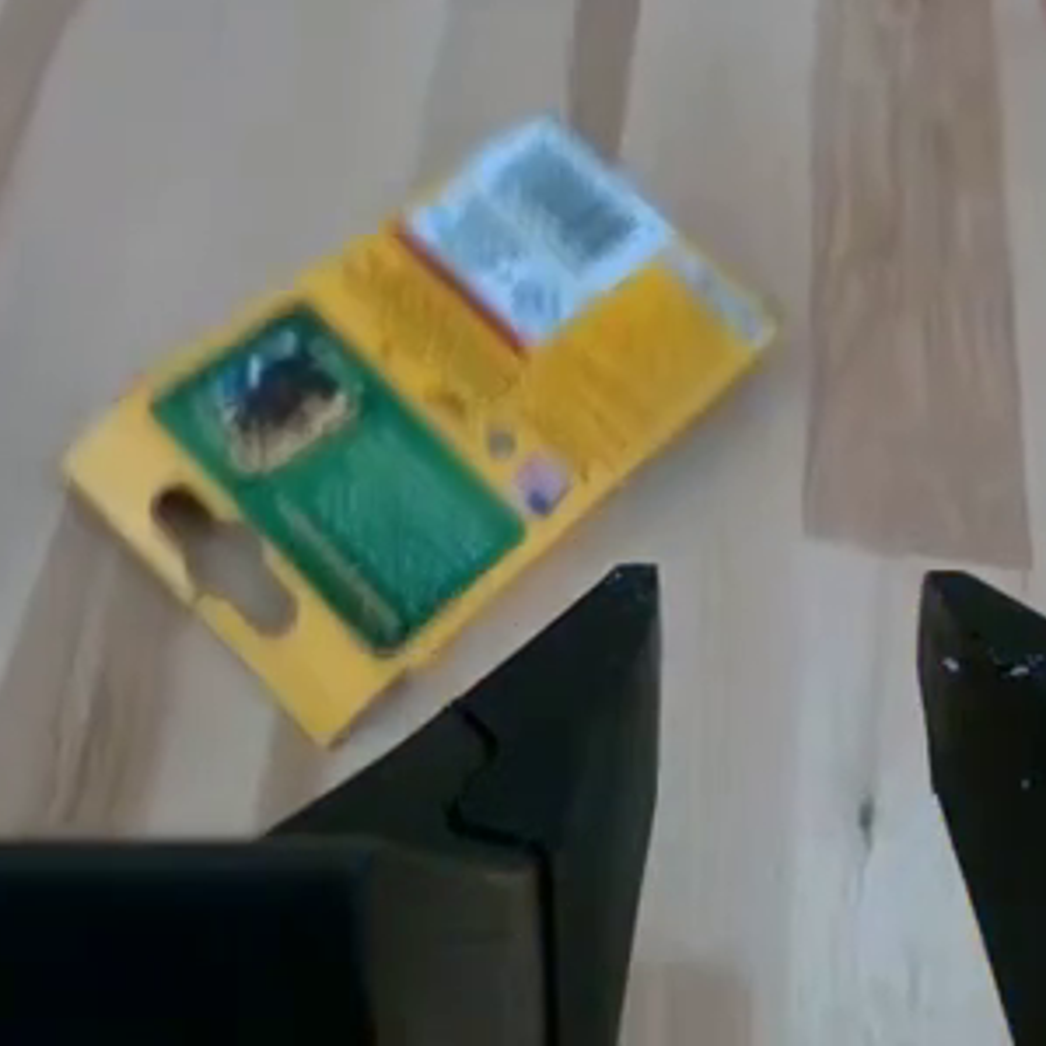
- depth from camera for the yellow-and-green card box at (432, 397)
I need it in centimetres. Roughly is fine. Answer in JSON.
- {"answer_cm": 20}
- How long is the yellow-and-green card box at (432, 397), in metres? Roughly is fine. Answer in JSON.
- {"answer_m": 0.11}
